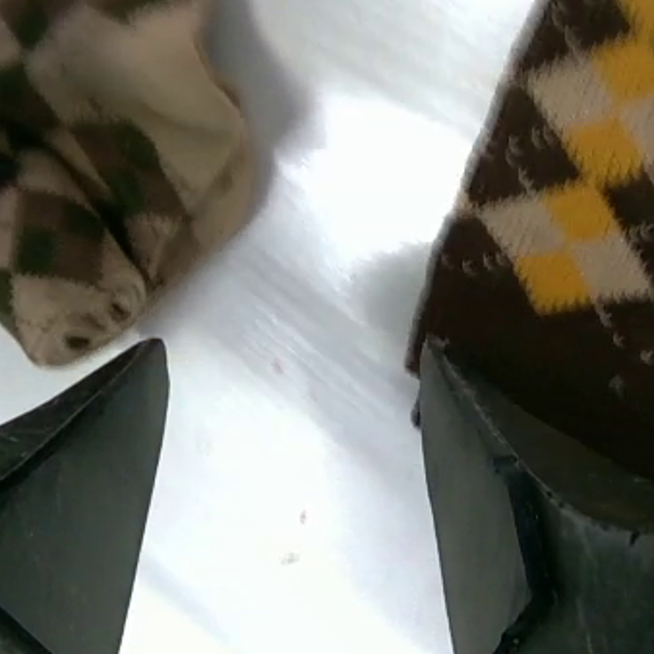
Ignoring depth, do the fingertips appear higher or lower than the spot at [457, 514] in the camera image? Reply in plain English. The fingertips are higher in the camera image.
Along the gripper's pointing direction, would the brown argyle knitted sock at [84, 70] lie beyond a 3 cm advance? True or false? True
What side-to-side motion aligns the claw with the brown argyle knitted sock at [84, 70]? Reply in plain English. About 5.1 cm to the left, I think.
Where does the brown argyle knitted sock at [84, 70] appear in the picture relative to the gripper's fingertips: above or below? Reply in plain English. The brown argyle knitted sock at [84, 70] appears above the gripper's fingertips in the picture.
